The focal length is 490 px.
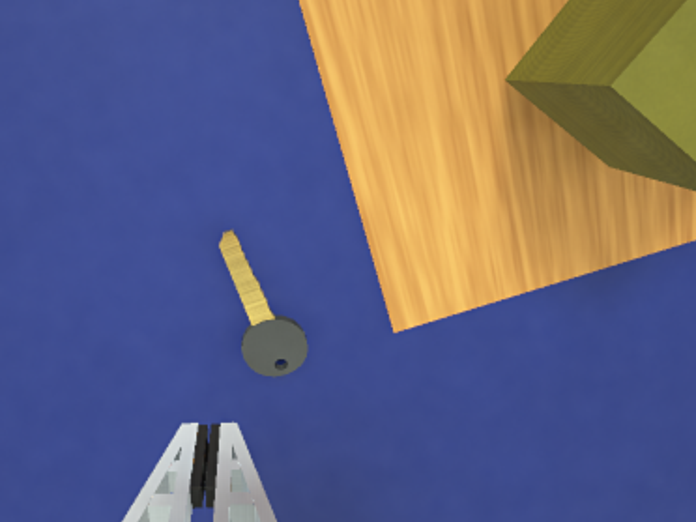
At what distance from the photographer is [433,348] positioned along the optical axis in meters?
0.15

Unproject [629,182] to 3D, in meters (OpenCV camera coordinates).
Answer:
(0.071, -0.020, 0.145)

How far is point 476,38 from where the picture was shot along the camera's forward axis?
12.4cm

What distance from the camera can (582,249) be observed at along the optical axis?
151mm

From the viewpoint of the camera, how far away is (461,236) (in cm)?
14.2

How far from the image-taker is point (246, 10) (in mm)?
111

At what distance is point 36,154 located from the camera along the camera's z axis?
0.367ft

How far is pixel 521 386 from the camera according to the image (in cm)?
16.7

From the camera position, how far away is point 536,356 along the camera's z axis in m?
0.16

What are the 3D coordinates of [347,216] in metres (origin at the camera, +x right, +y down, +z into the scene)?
(-0.001, -0.012, 0.134)

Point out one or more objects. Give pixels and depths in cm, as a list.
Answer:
- key [264, 326]: 13.9 cm
